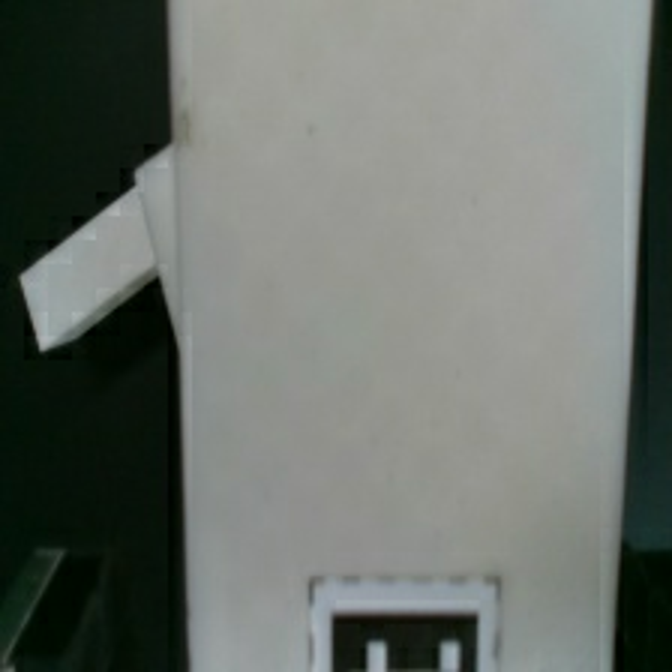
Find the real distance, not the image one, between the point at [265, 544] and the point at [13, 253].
The straight-line distance between the point at [265, 544] and the point at [13, 253] is 22.5 cm.

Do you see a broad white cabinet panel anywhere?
Yes

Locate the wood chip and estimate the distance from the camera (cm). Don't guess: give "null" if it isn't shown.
null

